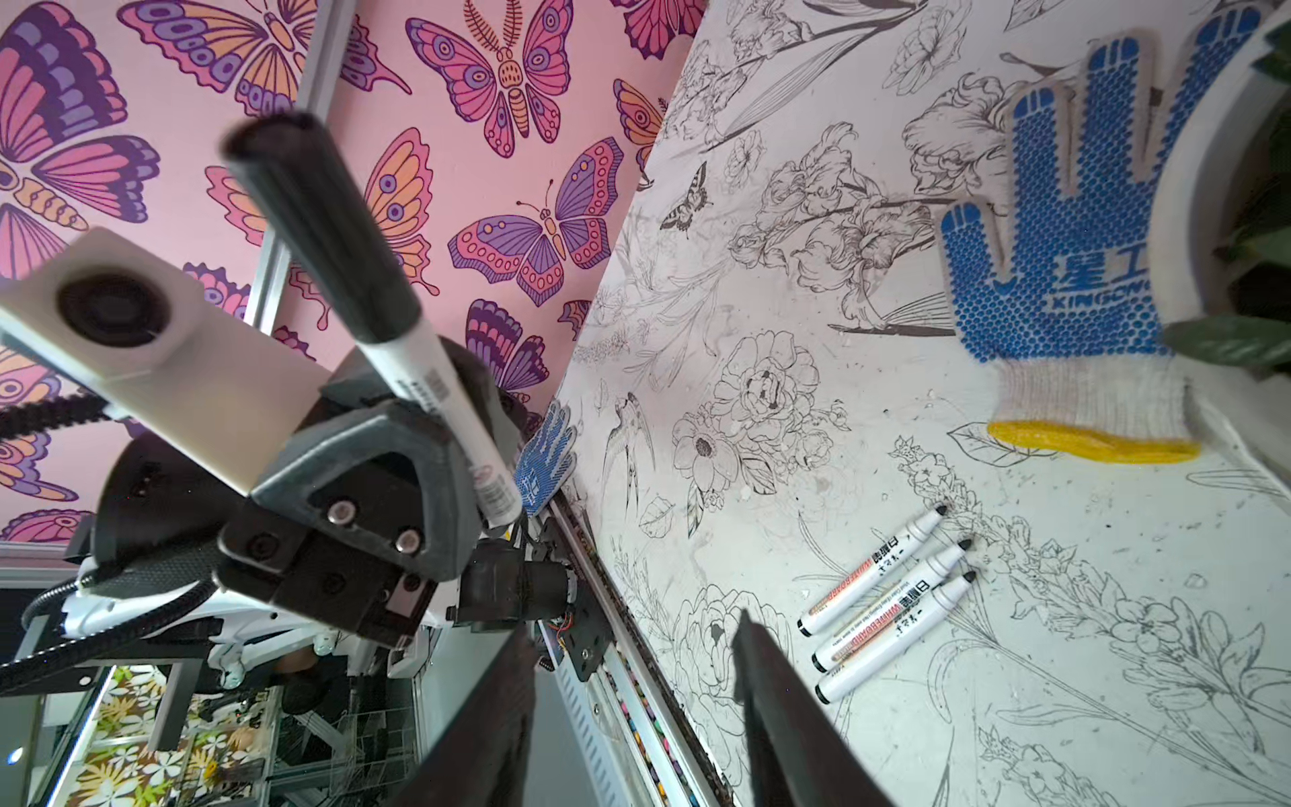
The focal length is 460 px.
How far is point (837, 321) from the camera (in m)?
0.360
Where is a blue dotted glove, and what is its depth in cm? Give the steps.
Position in the image: (1060, 317)
Edges: (1051, 448), (1112, 39)
Span in pixels = √((1112 − 1051)² + (448 − 39)²) = 414 px
Real span ≈ 22.0 cm
Distance = focal length × real span / span in pixels = 460 × 22.0 / 414 = 24.4 cm
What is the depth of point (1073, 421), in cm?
22.8
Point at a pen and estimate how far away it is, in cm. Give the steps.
Position in the image: (908, 539)
Edges: (801, 631), (946, 505)
Span in pixels = √((946 − 801)² + (631 − 505)²) = 192 px
Real span ≈ 12.6 cm
Distance = focal length × real span / span in pixels = 460 × 12.6 / 192 = 30.2 cm
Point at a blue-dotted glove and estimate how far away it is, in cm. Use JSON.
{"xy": [549, 458], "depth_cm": 68.5}
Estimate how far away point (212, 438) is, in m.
0.147
